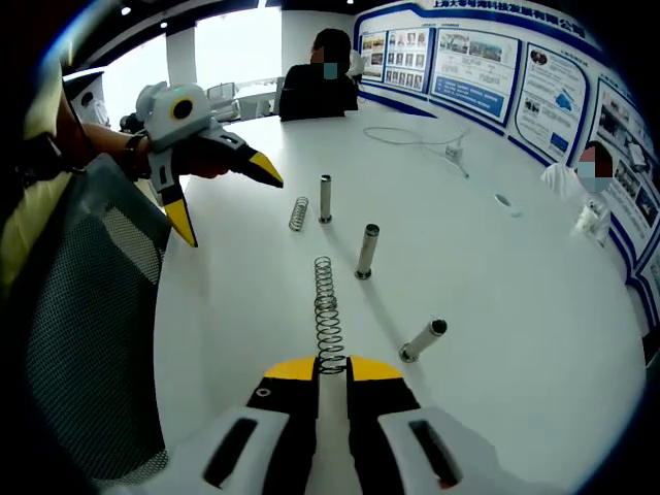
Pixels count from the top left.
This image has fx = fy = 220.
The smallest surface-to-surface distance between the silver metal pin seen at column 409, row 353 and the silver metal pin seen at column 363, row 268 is 7.4 cm.
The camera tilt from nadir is 43°.
